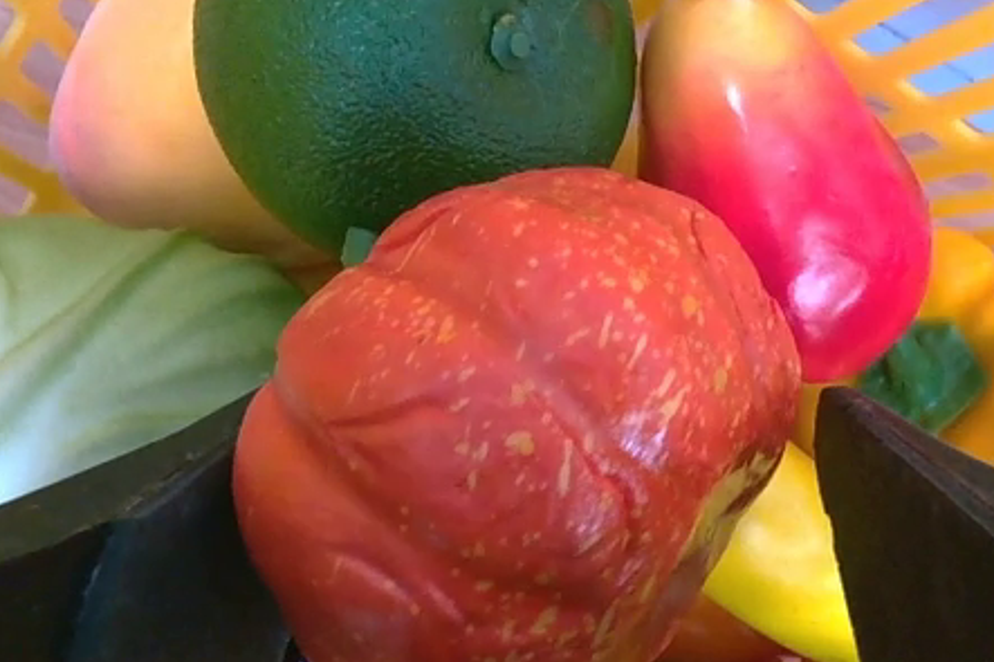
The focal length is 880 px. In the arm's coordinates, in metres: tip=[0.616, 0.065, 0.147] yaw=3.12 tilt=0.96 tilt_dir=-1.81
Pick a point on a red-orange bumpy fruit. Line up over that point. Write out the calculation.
Red-orange bumpy fruit: at (517, 438)
Where the gripper would land: (570, 397)
Offset right in the picture ≈ -0.022 m
Offset up in the picture ≈ 0.000 m
Picture right, in the arm's axes = (cos(yaw), sin(yaw)) = (cos(3.12), sin(3.12)) = (-1.000, 0.022)
Picture up, in the arm's axes = (-sin(yaw), cos(yaw)) = (-0.022, -1.000)
Move = offset right × picture right + offset up × picture up = -0.022 × (-1.000, 0.022) + 0.000 × (-0.022, -1.000) = (0.022, 0.000) m
Goal = tip + move = (0.616, 0.065) + (0.022, 0.000) = (0.638, 0.065) m
Length of the move = √(0.022² + 0.000²) = 0.022 m
Lined up to begin with (within 0.02 m)? 0.022 ≥ 0.02, so no
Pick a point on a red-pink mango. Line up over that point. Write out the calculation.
Red-pink mango: at (786, 169)
Where the gripper would land: (570, 397)
Offset right in the picture ≈ 0.034 m
Offset up in the picture ≈ 0.040 m
Picture right, in the arm's axes = (cos(yaw), sin(yaw)) = (cos(3.12), sin(3.12)) = (-1.000, 0.022)
Picture up, in the arm's axes = (-sin(yaw), cos(yaw)) = (-0.022, -1.000)
Move = offset right × picture right + offset up × picture up = 0.034 × (-1.000, 0.022) + 0.040 × (-0.022, -1.000) = (-0.035, -0.039) m
Goal = tip + move = (0.616, 0.065) + (-0.035, -0.039) = (0.581, 0.026) m
Length of the move = √((-0.035)² + (-0.039)²) = 0.052 m
Lined up to begin with (within 0.02 m)? 0.052 ≥ 0.02, so no
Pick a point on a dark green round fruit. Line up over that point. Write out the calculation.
Dark green round fruit: at (416, 23)
Where the gripper would land: (570, 397)
Offset right in the picture ≈ -0.030 m
Offset up in the picture ≈ 0.053 m
Picture right, in the arm's axes = (cos(yaw), sin(yaw)) = (cos(3.12), sin(3.12)) = (-1.000, 0.022)
Picture up, in the arm's axes = (-sin(yaw), cos(yaw)) = (-0.022, -1.000)
Move = offset right × picture right + offset up × picture up = -0.030 × (-1.000, 0.022) + 0.053 × (-0.022, -1.000) = (0.029, -0.054) m
Goal = tip + move = (0.616, 0.065) + (0.029, -0.054) = (0.645, 0.011) m
Length of the move = √(0.029² + (-0.054)²) = 0.061 m
Lined up to begin with (within 0.02 m)? 0.061 ≥ 0.02, so no
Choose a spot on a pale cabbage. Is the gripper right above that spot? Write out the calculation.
Pale cabbage: at (45, 371)
Where the gripper would land: (570, 397)
Offset right in the picture ≈ -0.077 m
Offset up in the picture ≈ 0.004 m
Picture right, in the arm's axes = (cos(yaw), sin(yaw)) = (cos(3.12), sin(3.12)) = (-1.000, 0.022)
Picture up, in the arm's axes = (-sin(yaw), cos(yaw)) = (-0.022, -1.000)
Move = offset right × picture right + offset up × picture up = -0.077 × (-1.000, 0.022) + 0.004 × (-0.022, -1.000) = (0.077, -0.006) m
Goal = tip + move = (0.616, 0.065) + (0.077, -0.006) = (0.693, 0.059) m
Length of the move = √(0.077² + (-0.006)²) = 0.077 m
Lined up (within 0.02 m)? 0.077 ≥ 0.02, so no
